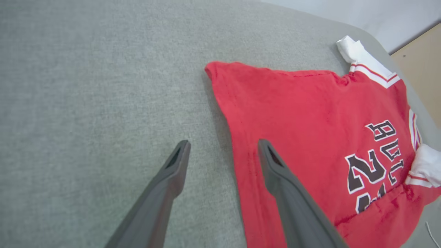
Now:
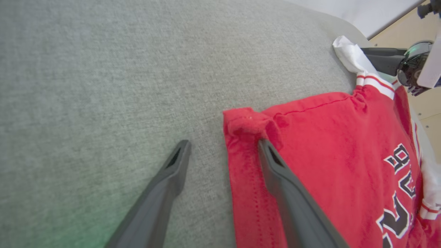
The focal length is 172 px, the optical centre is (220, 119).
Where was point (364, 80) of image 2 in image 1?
[355, 67]
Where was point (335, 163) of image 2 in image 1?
[312, 110]
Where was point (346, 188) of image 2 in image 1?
[318, 126]
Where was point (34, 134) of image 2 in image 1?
[143, 61]
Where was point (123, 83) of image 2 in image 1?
[182, 47]
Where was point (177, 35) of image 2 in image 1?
[212, 27]
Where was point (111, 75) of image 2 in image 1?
[177, 42]
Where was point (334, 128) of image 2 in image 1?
[316, 91]
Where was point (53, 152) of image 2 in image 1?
[151, 70]
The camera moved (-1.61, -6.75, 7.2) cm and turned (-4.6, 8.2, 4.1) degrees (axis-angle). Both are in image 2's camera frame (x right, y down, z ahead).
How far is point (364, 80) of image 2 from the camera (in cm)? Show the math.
Same point in image 1: (355, 67)
Lens distortion: small
Without the rotation = (355, 67) rotated by (4.6, -8.2, -4.1) degrees = (318, 49)
Shift in x = 318 - 364 = -46 px
Pixels from centre = 318 - 220 = 98 px
Depth = (focal length * move right - pixels from centre * move ahead) / shift = (172 * (-1.61) - 98 * 7.2) / (-46) = (-276.92 - 705.6) / (-46) = -982.52 / (-46) = 21.4 cm
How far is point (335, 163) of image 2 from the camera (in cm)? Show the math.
Same point in image 1: (312, 110)
Lens distortion: small
Without the rotation = (312, 110) rotated by (4.6, -8.2, -4.1) degrees = (282, 92)
Shift in y = 92 - 163 = -71 px
Pixels from centre = 92 - 119 = -27 px
Depth = (focal length * move down - pixels from centre * move ahead) / shift = (172 * (-6.75) - (-27) * 7.2) / (-71) = (-1161 - (-194.4)) / (-71) = -966.6 / (-71) = 13.6 cm
